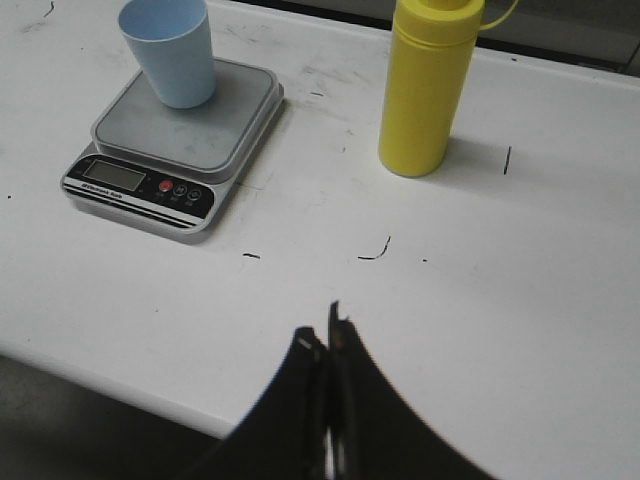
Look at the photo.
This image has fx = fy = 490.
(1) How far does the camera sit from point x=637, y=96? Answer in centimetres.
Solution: Maybe 52.8 cm.
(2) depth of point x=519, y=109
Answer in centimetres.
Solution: Somewhere near 52.0 cm.
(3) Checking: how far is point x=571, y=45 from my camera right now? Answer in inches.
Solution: Looks like 21.5 in.
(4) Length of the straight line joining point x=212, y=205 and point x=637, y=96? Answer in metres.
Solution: I get 0.459 m.
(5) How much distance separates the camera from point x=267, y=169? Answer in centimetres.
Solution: About 47.9 cm.
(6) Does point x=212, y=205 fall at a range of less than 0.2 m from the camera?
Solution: no
